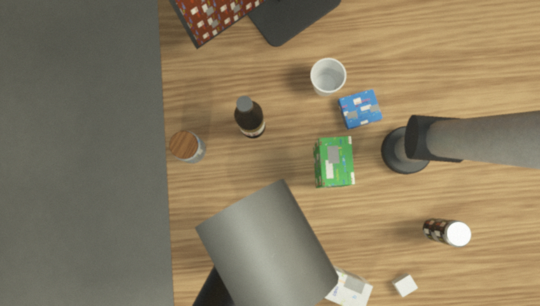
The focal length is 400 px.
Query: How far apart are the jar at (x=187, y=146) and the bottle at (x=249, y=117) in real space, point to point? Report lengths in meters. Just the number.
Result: 0.170
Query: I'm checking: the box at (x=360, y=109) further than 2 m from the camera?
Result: No.
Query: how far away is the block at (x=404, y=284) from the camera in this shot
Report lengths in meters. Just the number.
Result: 0.885
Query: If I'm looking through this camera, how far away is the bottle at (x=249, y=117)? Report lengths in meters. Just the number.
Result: 0.788
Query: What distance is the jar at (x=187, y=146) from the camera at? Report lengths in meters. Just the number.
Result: 0.867
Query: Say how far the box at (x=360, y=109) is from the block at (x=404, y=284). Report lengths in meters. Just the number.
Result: 0.408
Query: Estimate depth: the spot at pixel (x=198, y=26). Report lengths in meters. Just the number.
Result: 0.824
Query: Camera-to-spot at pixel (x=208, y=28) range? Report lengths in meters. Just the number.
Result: 0.856
